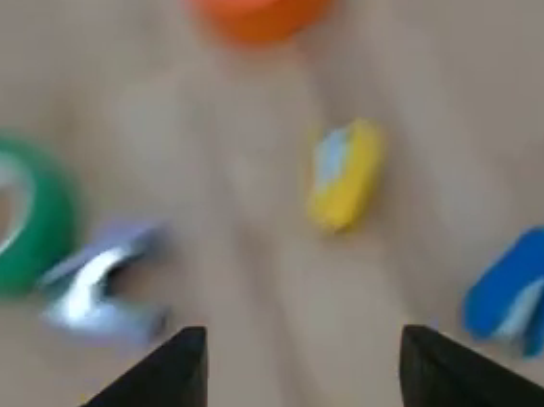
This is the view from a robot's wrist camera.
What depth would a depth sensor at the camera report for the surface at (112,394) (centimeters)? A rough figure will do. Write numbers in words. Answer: eight centimetres
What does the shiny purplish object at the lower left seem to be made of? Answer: shiny metal
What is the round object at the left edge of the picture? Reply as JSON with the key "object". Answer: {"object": "green tape roll"}
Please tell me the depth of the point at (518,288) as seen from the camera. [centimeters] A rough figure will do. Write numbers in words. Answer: nineteen centimetres
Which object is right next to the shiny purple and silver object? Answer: the green roll
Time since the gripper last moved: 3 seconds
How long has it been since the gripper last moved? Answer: It has been 3 seconds since the gripper last moved.
